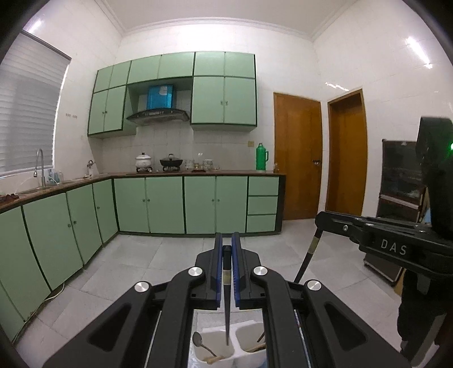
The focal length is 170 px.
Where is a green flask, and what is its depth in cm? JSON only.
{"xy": [262, 153], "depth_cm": 196.1}
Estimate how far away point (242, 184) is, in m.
1.951
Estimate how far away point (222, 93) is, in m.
1.827
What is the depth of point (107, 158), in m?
2.254
